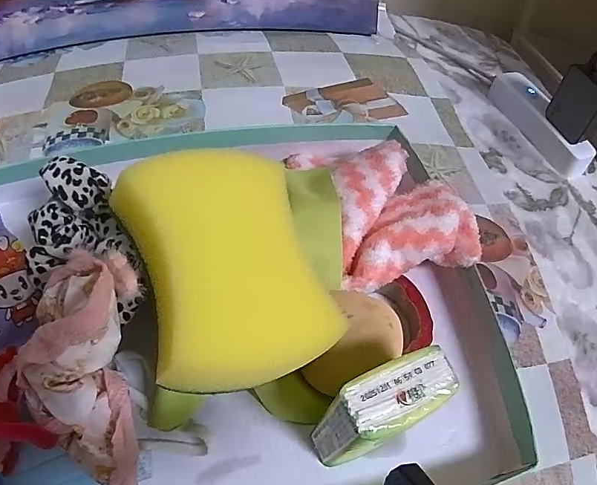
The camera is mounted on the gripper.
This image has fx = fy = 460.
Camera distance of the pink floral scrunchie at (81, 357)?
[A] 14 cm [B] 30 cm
A
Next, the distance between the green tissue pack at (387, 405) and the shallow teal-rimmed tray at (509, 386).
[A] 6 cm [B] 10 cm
B
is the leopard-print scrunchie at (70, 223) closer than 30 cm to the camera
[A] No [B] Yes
B
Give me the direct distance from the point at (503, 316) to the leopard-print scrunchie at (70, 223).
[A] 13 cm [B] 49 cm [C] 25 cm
C
